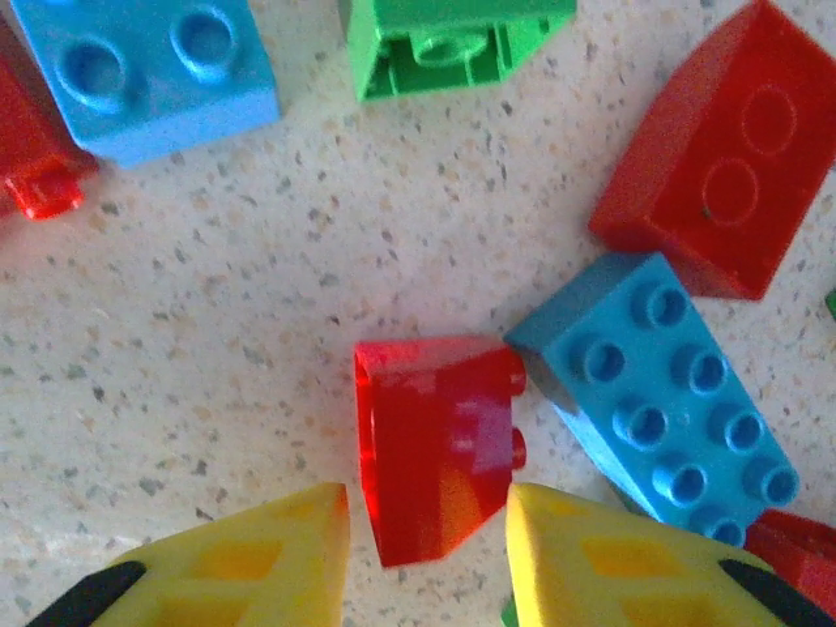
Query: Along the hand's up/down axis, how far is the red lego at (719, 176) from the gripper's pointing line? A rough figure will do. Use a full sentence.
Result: In the wrist view, the vertical jog that puts the tool tip in line with the red lego at (719, 176) is 5 cm up.
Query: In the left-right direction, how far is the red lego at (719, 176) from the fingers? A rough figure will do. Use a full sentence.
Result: To be in line with the red lego at (719, 176), the fingertips should slide 6 cm to the right.
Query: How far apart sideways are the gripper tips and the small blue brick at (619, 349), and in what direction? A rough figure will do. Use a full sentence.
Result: Lining my fingers up with the small blue brick at (619, 349) takes a sideways move of 4 cm to the right.
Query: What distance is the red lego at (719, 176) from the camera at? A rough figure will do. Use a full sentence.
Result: In this image, the depth of the red lego at (719, 176) is roughly 10 cm.
